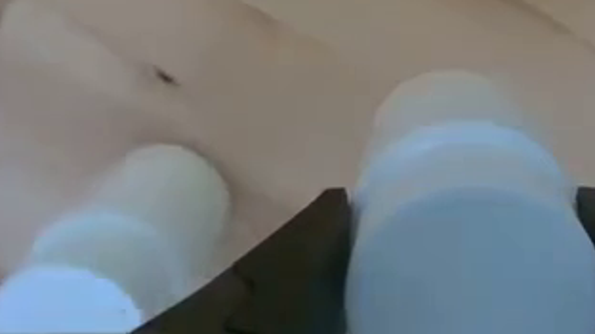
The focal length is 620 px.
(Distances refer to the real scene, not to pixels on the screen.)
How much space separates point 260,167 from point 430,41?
0.068 m

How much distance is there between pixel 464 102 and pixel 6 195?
6.61 inches

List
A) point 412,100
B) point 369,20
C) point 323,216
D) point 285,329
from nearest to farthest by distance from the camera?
point 285,329, point 323,216, point 412,100, point 369,20

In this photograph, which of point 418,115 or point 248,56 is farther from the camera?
point 248,56

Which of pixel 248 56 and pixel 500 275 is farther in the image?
pixel 248 56

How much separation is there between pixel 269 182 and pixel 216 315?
0.465 ft

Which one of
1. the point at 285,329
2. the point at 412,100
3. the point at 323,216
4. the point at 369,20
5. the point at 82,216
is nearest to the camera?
the point at 285,329

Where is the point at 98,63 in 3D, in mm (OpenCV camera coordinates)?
(-60, -32, 199)

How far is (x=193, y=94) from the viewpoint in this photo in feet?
0.653

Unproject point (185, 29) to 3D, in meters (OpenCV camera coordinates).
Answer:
(-0.033, -0.042, 0.192)

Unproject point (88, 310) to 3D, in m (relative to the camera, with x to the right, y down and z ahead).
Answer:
(-0.044, 0.030, 0.146)

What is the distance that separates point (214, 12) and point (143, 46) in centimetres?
2.4

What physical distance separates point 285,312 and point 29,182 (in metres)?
0.173

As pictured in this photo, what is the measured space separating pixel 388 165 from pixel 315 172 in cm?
11.1

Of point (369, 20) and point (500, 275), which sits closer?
point (500, 275)

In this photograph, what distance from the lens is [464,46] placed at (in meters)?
0.182

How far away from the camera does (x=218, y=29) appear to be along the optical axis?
19.0cm

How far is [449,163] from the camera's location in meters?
0.084

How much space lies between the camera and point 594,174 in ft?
0.629

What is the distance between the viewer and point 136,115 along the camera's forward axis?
0.670 ft

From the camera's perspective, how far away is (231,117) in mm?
200

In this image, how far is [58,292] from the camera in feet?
0.477

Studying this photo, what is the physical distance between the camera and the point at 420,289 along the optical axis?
3.22 inches
